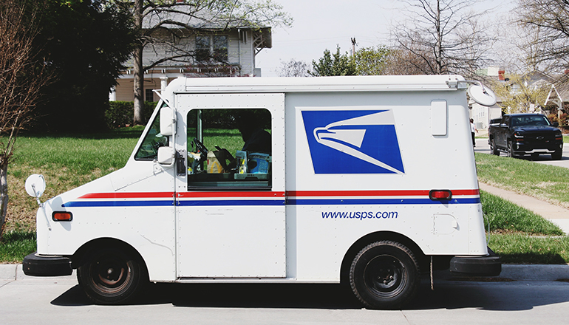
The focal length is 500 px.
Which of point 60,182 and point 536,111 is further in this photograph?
point 536,111

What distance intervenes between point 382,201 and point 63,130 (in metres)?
18.1

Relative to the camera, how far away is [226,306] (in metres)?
5.61

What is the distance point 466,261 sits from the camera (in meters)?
5.20

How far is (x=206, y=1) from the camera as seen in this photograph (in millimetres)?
27000

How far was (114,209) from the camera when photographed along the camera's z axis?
5.29 meters

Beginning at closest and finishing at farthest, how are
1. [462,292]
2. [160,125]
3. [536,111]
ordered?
[160,125]
[462,292]
[536,111]

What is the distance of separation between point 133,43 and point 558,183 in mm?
17622

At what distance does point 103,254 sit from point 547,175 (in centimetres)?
1300

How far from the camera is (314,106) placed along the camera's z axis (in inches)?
209

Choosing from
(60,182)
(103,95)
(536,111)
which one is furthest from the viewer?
(536,111)

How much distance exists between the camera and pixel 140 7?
27.1m

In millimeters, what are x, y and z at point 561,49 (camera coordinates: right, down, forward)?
(8061, -3295, 14578)

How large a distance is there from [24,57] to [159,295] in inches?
186

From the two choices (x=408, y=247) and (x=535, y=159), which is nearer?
(x=408, y=247)

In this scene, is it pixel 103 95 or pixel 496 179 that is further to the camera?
pixel 103 95

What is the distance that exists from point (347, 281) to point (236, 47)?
33569 millimetres

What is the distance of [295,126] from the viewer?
530 centimetres

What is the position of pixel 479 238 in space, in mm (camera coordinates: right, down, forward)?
(2037, 792, 5250)

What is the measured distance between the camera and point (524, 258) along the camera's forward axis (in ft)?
23.0

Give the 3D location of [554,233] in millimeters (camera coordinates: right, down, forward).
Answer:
(4483, 1171, 8328)

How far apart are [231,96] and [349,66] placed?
2981 centimetres

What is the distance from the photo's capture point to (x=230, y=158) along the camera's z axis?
5516 mm
